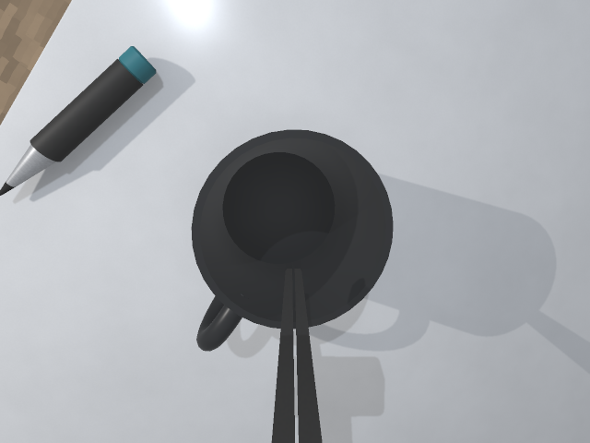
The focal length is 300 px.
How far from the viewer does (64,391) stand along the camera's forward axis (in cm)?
19.4

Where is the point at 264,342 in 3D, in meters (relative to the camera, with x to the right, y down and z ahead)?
(-0.022, 0.085, 0.207)

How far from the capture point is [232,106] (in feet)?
0.59

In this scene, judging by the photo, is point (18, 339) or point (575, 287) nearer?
point (18, 339)

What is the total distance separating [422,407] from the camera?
9.21 inches

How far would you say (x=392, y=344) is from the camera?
221 mm

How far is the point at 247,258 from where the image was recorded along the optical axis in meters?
0.18

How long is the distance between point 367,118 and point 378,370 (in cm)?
18.2

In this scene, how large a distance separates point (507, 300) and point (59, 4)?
1.37 metres

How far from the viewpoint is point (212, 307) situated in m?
0.16

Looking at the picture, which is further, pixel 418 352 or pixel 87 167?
pixel 418 352

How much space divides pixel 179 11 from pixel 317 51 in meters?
0.08

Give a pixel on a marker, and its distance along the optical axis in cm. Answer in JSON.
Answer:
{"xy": [83, 115], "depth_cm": 15.6}

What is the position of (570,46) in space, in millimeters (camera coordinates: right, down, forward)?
(187, -119, 201)

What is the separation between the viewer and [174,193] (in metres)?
0.18

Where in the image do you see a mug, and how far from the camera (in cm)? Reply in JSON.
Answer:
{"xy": [289, 231], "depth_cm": 19.2}

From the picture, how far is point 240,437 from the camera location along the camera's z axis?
0.22 meters

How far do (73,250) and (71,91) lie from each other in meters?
0.09

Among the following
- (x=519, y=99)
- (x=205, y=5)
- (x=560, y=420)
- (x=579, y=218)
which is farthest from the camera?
(x=560, y=420)
